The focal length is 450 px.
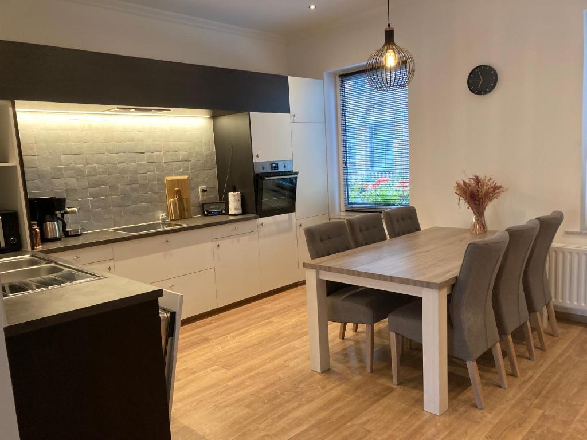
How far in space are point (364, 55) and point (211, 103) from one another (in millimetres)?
1730

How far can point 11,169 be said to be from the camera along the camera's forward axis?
3.13m

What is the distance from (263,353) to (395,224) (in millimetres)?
1516

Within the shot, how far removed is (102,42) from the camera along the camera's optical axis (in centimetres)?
391

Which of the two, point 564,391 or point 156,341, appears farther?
point 564,391

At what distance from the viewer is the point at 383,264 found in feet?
8.93

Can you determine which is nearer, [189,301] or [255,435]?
[255,435]

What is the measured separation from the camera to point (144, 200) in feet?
14.0

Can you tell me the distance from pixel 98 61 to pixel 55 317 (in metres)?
2.58

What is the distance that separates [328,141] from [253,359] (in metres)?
2.88

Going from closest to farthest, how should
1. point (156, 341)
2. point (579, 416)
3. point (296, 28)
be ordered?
point (156, 341) < point (579, 416) < point (296, 28)

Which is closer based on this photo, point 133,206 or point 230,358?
point 230,358

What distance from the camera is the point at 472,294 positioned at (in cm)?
234

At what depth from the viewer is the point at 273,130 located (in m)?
4.62

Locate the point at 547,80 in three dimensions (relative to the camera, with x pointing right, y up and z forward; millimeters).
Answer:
(2009, 1103, 3531)

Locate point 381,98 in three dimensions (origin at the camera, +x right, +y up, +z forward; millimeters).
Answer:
(952, 1311, 4832)

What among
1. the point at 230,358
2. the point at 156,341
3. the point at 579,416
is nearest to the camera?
the point at 156,341

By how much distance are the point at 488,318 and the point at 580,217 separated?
1615 millimetres

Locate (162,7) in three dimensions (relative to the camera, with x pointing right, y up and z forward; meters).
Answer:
(-1.21, 1.96, 4.13)

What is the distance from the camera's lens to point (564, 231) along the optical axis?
353cm

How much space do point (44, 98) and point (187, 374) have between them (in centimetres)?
220

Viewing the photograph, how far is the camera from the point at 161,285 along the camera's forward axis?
3.76m

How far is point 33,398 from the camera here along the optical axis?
1.47 metres
